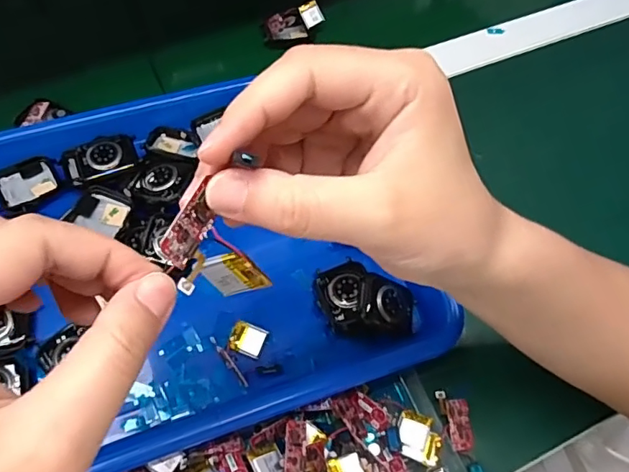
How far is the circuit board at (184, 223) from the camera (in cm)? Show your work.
Edges: (211, 175), (160, 258)
Physical size ≈ 3.0 cm
Size in the image = √((211 - 160)² + (258 - 175)²) = 97 px
Focal length ≈ 520 px
Depth = focal length × physical size / size in the image = 520 × 3.0 / 97 = 16.1 cm
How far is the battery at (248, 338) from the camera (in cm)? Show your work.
Edges: (230, 333), (264, 347)
Physical size ≈ 2.3 cm
Size in the image = √((264 - 230)² + (347 - 333)²) = 37 px
Depth = focal length × physical size / size in the image = 520 × 2.3 / 37 = 32.3 cm
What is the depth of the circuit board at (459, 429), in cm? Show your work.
Edges: (453, 398), (464, 455)
Physical size ≈ 3.6 cm
Size in the image = √((464 - 453)² + (455 - 398)²) = 58 px
Depth = focal length × physical size / size in the image = 520 × 3.6 / 58 = 32.3 cm
